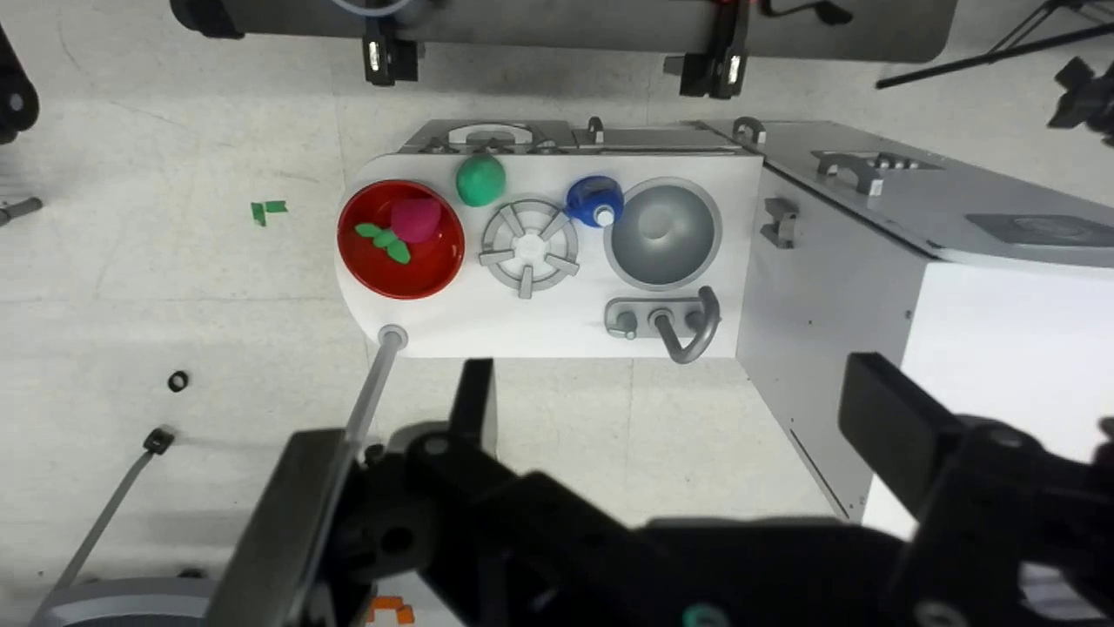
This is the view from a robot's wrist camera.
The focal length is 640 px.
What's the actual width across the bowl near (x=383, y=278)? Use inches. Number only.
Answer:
6.2
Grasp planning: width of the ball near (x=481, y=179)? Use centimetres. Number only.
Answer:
6.3
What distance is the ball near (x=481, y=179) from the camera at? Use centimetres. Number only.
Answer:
79.3
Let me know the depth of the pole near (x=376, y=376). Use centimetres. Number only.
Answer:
83.7
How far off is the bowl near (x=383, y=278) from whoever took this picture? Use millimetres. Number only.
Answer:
838
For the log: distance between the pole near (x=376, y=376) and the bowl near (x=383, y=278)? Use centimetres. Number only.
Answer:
12.9
